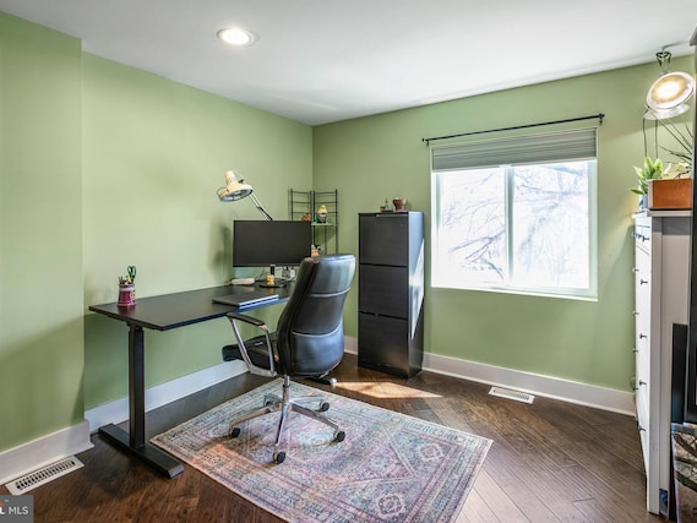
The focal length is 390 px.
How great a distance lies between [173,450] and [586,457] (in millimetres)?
2292

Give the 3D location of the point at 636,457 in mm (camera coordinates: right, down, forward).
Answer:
(1564, 1066, 2162)

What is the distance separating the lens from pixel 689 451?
151 centimetres

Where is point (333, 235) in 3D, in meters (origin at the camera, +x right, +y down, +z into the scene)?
(-0.15, -0.26, 4.03)

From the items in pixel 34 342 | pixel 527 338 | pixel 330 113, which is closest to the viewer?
pixel 34 342

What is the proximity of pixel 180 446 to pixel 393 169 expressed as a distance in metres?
2.76

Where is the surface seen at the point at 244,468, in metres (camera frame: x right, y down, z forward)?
(-0.54, 1.08, 2.02)

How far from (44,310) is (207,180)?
1.44 m

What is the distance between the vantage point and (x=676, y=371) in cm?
168

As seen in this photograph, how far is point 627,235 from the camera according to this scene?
2663mm

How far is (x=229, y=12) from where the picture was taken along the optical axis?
6.37 ft

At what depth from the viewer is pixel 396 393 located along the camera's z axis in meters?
2.99

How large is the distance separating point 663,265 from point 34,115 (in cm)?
308

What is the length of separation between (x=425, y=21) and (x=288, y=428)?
244 cm

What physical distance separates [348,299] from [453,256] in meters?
1.16

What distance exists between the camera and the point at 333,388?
306cm

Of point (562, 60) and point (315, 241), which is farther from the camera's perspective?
point (315, 241)

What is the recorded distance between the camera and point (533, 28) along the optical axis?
2127 mm

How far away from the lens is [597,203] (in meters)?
2.77

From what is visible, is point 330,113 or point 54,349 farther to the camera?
point 330,113

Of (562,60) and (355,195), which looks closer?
(562,60)

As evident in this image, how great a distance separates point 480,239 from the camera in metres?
3.33

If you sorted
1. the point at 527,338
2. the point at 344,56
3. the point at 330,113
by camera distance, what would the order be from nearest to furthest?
1. the point at 344,56
2. the point at 527,338
3. the point at 330,113
